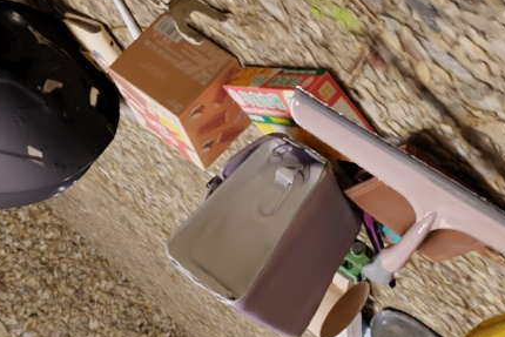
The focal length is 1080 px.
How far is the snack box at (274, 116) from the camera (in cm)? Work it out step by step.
Edges: (230, 76), (372, 130)
Actual size across the view ~ 12.5 cm
Size in pixels = sqrt((372 - 230)**2 + (130 - 76)**2) = 152 px
Depth = focal length * actual size / size in pixels = 1080 * 12.5 / 152 = 88.8 cm
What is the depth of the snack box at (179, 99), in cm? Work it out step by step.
Edges: (131, 42), (239, 135)
Actual size across the view ~ 13.0 cm
Size in pixels = sqrt((239 - 131)**2 + (135 - 42)**2) = 143 px
Depth = focal length * actual size / size in pixels = 1080 * 13.0 / 143 = 98.2 cm
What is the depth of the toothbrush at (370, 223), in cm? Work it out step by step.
Edges: (357, 167), (370, 261)
Actual size across the view ~ 8.7 cm
Size in pixels = sqrt((370 - 357)**2 + (261 - 167)**2) = 95 px
Depth = focal length * actual size / size in pixels = 1080 * 8.7 / 95 = 98.9 cm
